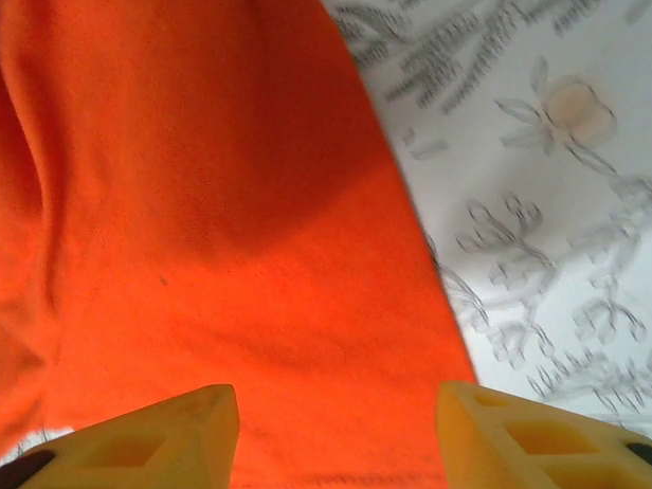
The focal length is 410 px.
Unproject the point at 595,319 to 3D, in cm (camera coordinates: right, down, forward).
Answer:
(7.5, 2.1, 11.3)

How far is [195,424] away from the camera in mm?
71

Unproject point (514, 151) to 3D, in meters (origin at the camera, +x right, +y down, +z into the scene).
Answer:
(0.047, -0.023, 0.101)

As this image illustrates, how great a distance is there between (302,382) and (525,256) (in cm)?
8.4

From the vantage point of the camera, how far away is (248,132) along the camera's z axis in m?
0.11

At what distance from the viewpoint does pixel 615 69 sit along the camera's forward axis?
3.54 inches

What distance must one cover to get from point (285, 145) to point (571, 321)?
0.308ft

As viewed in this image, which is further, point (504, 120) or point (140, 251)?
point (140, 251)

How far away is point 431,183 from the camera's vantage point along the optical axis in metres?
0.11

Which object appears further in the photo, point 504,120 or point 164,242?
point 164,242

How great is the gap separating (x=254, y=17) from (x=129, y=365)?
126mm

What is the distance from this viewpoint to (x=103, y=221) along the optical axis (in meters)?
0.13

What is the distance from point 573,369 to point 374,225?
0.241 feet

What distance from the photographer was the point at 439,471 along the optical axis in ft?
0.48

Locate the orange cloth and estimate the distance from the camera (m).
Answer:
(224, 233), 0.124 m

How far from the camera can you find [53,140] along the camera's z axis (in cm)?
12.1

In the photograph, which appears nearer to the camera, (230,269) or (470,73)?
(470,73)

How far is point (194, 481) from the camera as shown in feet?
0.22
